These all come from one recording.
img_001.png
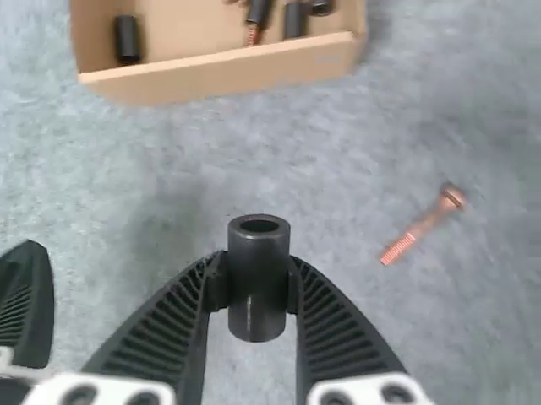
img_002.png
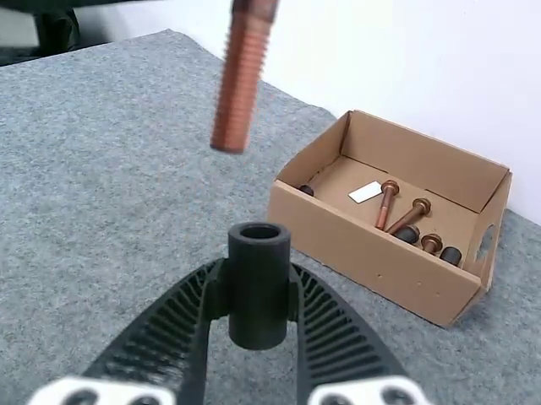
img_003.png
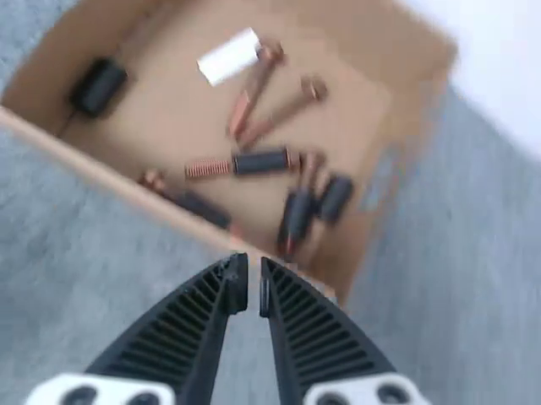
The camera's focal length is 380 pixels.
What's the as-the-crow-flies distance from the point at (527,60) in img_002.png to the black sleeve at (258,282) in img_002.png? 41.5 cm
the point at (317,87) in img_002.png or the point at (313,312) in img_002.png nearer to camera the point at (313,312) in img_002.png
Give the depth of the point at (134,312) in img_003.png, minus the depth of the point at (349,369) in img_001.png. 14.8 cm
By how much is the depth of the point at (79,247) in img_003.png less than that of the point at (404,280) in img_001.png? 5.7 cm
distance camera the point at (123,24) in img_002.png 81.8 cm
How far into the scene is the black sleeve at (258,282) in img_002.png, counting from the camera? 11.9 cm
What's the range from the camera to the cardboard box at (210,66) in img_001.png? 25.0 cm
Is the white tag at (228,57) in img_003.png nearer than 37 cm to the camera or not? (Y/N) Y
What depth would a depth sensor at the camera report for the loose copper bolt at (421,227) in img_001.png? 27.6 cm
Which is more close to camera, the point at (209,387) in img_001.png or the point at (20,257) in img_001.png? the point at (20,257) in img_001.png
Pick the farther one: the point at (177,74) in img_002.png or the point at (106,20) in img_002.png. the point at (106,20) in img_002.png
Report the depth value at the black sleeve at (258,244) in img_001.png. 11.4 cm
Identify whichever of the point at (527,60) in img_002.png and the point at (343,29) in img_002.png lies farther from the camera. the point at (343,29) in img_002.png
